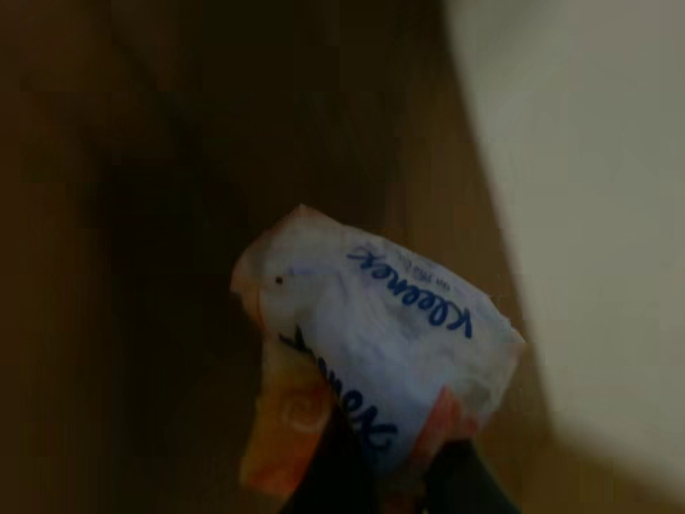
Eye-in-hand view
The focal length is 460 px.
[INFO] closest to lens, the point at (x=548, y=110) or the Kleenex pack at (x=374, y=343): Kleenex pack at (x=374, y=343)
[INFO] range to the point at (x=13, y=443) (mm): 134
[INFO] estimated depth of the point at (x=378, y=450) (mm): 69
[INFO] the point at (x=129, y=339) camera distance (mm): 145
[INFO] spatial distance the Kleenex pack at (x=374, y=343) to the point at (x=548, y=110) (mm): 162
[INFO] the point at (x=136, y=20) range from camera (mm): 117
[INFO] the point at (x=183, y=450) camera range (mm): 174
